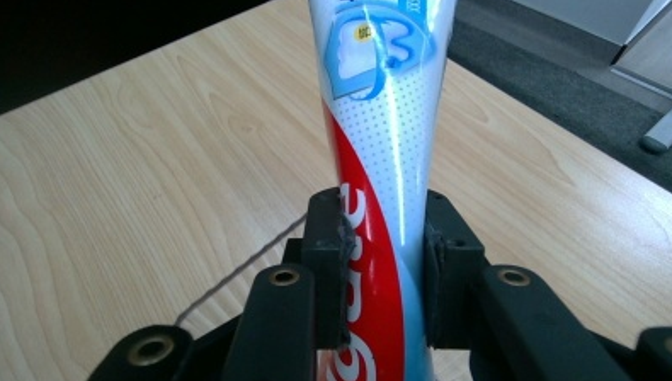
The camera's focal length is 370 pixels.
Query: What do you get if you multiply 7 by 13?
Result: It's 91
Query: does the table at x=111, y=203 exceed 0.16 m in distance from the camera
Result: Yes
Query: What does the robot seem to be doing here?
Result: Gripping a toothpaste tube
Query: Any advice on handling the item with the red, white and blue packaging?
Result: Hold it gently, because squeezing too hard could push out its contents.
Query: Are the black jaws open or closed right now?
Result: Closed around a tube
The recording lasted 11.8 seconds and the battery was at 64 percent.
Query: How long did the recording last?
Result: The recording lasted 11.8 seconds.
